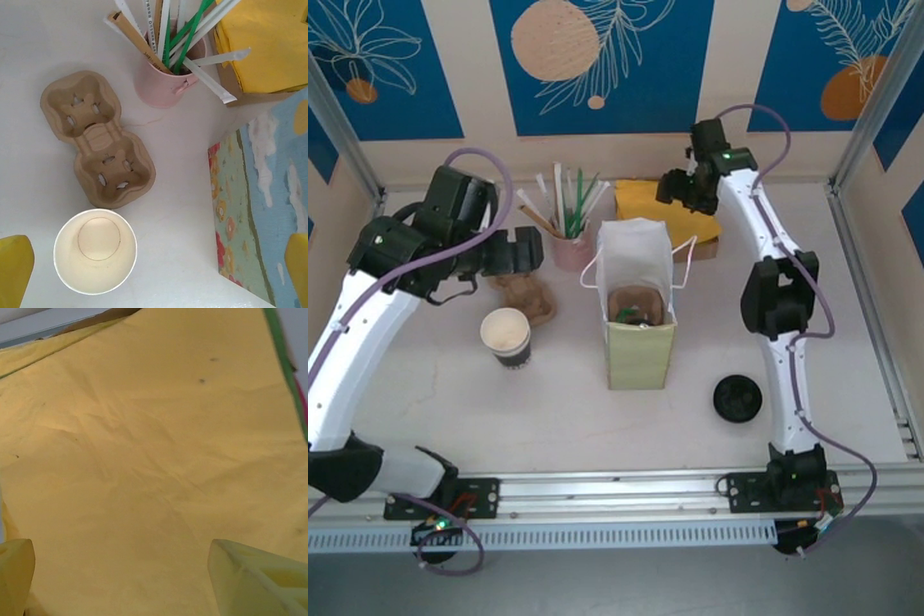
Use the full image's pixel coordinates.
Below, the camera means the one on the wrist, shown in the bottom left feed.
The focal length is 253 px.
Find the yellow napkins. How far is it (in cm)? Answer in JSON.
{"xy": [139, 456], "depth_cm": 16.1}
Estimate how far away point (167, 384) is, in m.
0.155
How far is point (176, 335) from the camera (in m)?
0.151
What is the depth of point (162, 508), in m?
0.155
